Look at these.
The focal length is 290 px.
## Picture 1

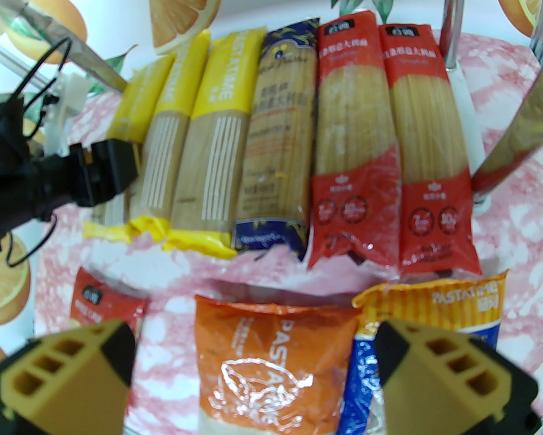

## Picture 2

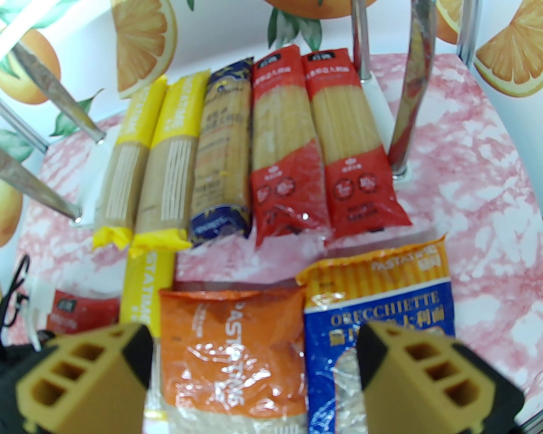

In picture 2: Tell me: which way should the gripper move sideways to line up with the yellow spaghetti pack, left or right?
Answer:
left
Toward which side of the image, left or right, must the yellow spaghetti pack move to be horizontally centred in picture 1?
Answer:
left
